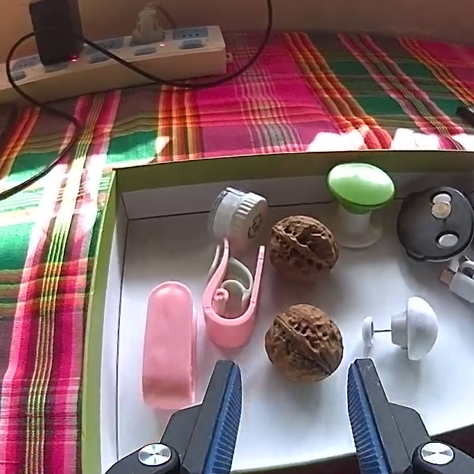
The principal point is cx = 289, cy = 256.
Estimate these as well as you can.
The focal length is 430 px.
> quick one: x, y, z of the power strip from the camera in inches? axes x forward, y left, z up.
(12.7, 3.4, 7.1)
> Tell me the x, y and z of the walnut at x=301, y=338 as seen from the camera, in inches, with x forward, y left, z up.
(6.0, -0.1, -1.1)
